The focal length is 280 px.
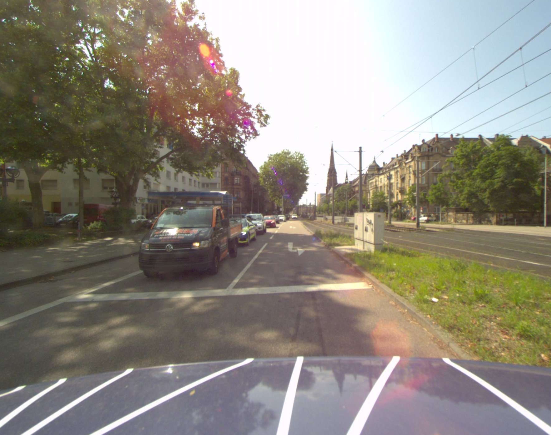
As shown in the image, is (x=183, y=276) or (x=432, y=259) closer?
(x=183, y=276)

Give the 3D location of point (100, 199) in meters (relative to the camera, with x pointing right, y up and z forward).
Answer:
(-24.86, 2.55, 43.59)

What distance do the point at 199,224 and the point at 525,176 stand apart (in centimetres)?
4132

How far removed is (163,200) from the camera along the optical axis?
51679 mm

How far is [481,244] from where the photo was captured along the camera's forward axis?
1321 centimetres

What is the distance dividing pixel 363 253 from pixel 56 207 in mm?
50078

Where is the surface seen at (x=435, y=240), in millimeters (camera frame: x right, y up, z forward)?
(9179, -1284, 15432)

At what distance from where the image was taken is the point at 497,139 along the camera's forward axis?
37.2 m

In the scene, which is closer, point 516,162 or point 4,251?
point 4,251

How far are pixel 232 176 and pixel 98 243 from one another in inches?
2354

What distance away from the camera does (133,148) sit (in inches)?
661

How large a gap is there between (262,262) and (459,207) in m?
45.3

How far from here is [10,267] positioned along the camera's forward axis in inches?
390

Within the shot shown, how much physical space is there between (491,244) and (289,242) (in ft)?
33.7

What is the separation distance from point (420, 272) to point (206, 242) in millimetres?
5367

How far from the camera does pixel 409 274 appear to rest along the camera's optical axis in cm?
632

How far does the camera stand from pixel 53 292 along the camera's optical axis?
24.1 feet

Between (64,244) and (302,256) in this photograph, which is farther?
(64,244)

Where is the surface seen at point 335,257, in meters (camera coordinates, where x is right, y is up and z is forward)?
(2.28, -1.48, 10.35)

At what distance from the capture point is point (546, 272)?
6938 millimetres

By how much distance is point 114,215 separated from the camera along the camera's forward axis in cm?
2175

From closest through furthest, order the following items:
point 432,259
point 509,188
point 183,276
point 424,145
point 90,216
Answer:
1. point 183,276
2. point 432,259
3. point 90,216
4. point 509,188
5. point 424,145

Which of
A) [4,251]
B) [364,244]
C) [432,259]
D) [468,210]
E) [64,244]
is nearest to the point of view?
[432,259]
